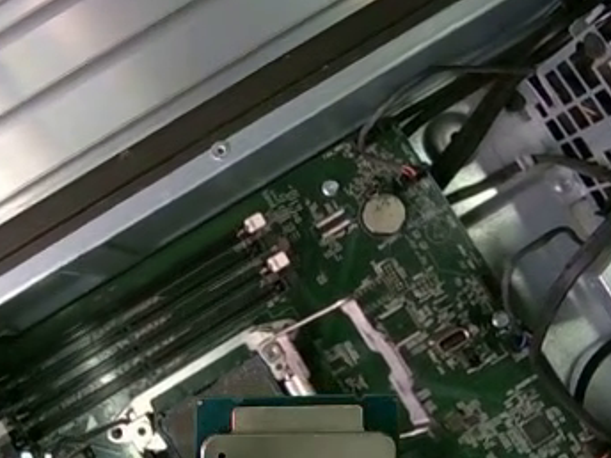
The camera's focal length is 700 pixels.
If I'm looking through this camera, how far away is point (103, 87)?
14.1 in
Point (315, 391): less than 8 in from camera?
no
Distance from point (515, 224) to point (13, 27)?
10.9 in
